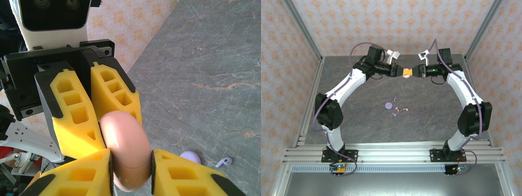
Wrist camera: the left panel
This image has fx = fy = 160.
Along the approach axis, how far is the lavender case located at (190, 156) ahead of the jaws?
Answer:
Roughly 0.179 metres
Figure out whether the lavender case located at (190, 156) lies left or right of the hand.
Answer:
Right
